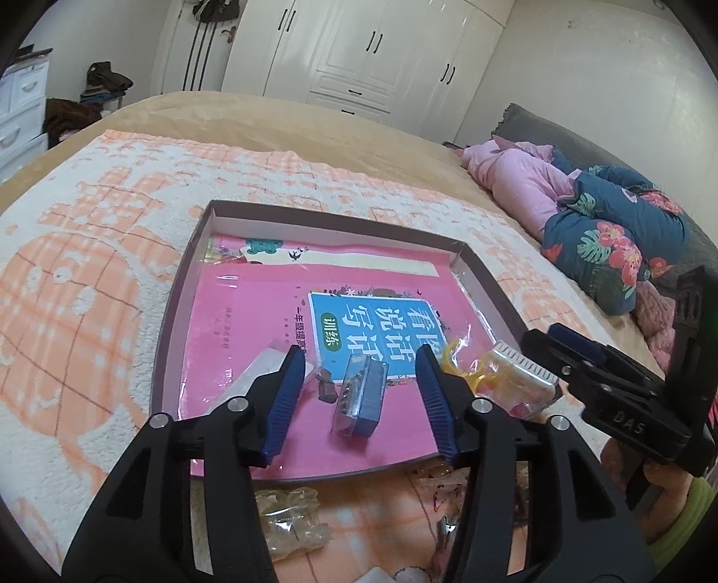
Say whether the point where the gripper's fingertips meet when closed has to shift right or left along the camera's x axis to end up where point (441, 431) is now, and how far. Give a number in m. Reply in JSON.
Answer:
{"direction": "right", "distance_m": 0.027}

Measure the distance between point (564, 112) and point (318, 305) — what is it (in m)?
2.324

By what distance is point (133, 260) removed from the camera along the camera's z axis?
18.0cm

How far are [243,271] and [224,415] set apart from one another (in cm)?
17.5

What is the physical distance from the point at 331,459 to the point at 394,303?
0.153m

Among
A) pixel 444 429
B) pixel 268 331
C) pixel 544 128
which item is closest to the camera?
pixel 444 429

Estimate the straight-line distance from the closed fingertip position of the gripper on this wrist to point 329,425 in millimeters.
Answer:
60

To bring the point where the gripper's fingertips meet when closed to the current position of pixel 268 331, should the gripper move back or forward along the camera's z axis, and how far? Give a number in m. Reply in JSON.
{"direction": "forward", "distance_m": 0.059}

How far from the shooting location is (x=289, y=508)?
9.0 centimetres

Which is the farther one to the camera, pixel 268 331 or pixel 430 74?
pixel 430 74

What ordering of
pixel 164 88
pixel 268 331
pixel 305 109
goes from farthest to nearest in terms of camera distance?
pixel 164 88 → pixel 305 109 → pixel 268 331

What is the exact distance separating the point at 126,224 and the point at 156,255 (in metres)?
0.069

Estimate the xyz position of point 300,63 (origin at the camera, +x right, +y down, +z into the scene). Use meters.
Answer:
(-0.500, -1.917, 1.771)

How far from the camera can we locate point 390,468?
112 mm

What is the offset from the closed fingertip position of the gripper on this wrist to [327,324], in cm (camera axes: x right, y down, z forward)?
(-2.4, -0.5, 8.0)

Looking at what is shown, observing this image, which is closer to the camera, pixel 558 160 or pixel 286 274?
pixel 286 274

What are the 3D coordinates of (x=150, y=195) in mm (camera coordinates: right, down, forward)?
(-251, -109, 250)

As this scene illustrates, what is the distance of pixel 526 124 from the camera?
1.498m

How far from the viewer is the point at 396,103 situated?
2220 millimetres

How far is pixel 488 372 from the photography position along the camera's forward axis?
209mm

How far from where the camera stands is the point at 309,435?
14.6 cm

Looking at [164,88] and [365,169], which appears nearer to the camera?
[365,169]

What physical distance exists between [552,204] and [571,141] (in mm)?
1137

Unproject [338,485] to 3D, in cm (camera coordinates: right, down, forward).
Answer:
(-1.1, 11.4, 12.7)

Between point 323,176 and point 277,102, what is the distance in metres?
1.030

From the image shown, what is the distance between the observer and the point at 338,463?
0.138m

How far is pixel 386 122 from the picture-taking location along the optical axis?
7.679ft
